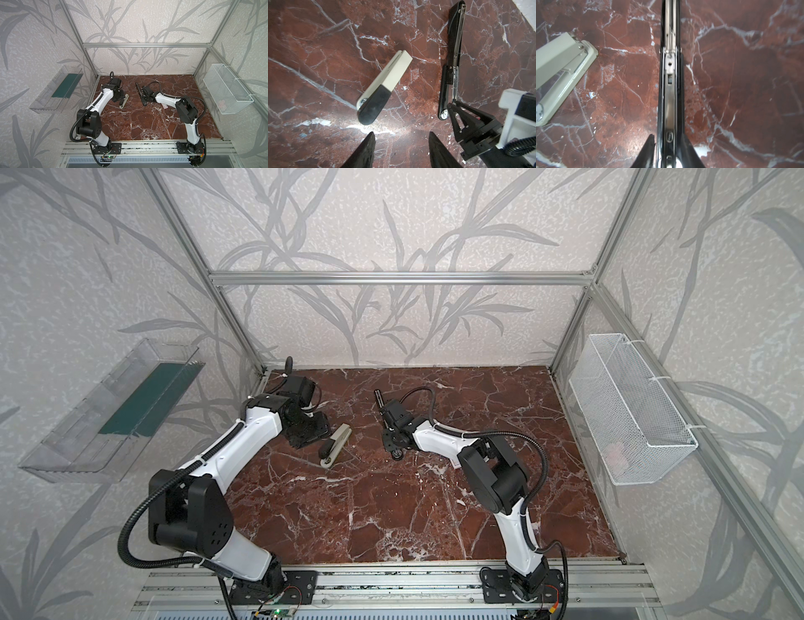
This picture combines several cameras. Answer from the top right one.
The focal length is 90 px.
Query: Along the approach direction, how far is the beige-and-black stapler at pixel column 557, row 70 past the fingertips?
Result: ~2.3 inches.
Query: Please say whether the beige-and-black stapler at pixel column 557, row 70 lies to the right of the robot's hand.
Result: No.
